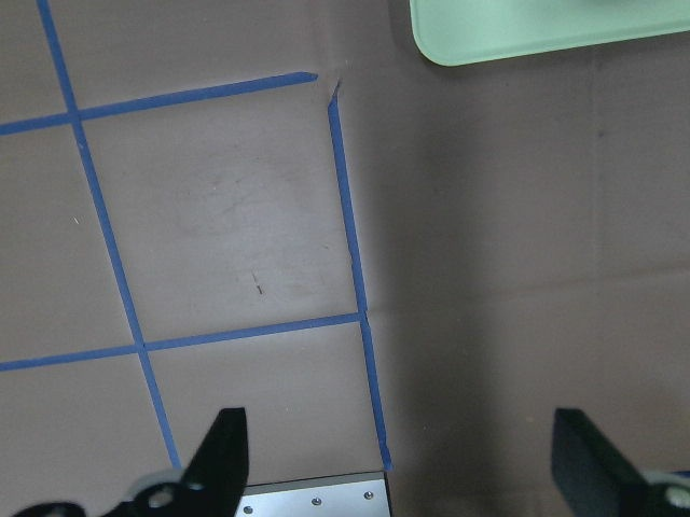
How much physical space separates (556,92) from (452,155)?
0.11 m

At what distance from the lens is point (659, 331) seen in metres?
0.52

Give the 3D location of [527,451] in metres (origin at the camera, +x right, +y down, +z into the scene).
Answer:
(0.197, 0.215, 0.551)

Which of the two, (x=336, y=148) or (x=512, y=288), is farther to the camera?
(x=512, y=288)

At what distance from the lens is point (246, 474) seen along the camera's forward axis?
5.84 inches

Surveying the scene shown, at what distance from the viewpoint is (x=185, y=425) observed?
0.54m

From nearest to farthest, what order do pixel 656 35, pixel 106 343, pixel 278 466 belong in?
pixel 656 35 → pixel 106 343 → pixel 278 466

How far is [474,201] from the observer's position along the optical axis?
482 mm

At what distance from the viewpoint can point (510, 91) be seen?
456mm

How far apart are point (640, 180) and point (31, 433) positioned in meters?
0.69

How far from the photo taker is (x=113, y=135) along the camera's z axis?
467 millimetres

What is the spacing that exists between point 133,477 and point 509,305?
0.46 meters

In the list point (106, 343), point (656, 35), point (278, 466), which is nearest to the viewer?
point (656, 35)

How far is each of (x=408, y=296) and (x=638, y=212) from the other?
0.24m

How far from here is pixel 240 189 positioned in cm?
47.9

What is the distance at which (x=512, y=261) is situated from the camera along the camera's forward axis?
49.7 cm

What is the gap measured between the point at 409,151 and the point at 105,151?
28.7 centimetres

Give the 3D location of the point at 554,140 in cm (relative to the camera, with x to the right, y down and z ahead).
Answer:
(19.2, -11.0, 46.7)

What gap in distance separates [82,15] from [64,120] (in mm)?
94

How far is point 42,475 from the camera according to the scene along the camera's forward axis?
561 millimetres

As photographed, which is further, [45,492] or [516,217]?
[45,492]

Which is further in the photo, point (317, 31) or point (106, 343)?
point (106, 343)

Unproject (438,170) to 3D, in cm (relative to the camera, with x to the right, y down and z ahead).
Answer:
(8.4, -8.3, 47.4)
